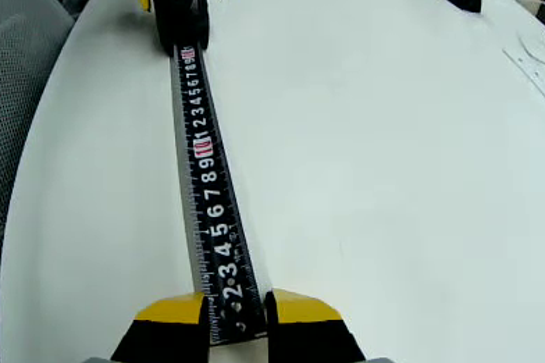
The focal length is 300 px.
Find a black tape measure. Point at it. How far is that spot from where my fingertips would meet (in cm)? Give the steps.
Where the fingertips would meet: at (238, 290), depth ≈ 12.5 cm
Black tape measure: at (220, 252), depth ≈ 12.9 cm
Ahead = object depth − fingertip depth = 12.9 − 12.5 = 0.4 cm
Right of the fingertips ≈ -0.8 cm
Down from the fingertips ≈ -1.8 cm
Distance = √(ahead² + right² + down²) = √(0.4² + (-0.8)² + (-1.8)²) = 2.0 cm
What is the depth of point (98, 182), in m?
0.168
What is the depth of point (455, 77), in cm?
22.6
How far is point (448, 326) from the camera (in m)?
0.104
